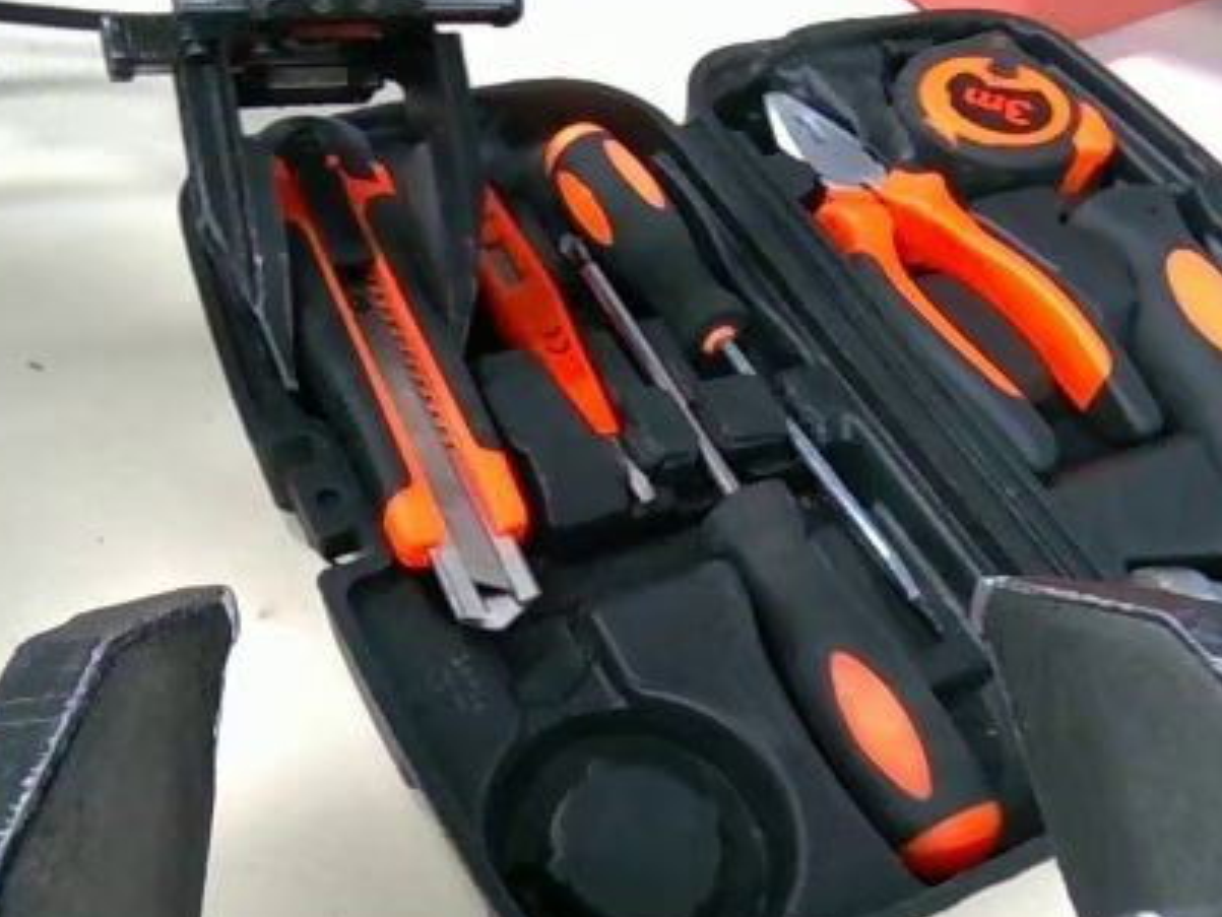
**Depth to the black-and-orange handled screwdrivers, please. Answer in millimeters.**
approx. 239 millimetres

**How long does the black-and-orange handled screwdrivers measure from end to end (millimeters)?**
approx. 89 millimetres

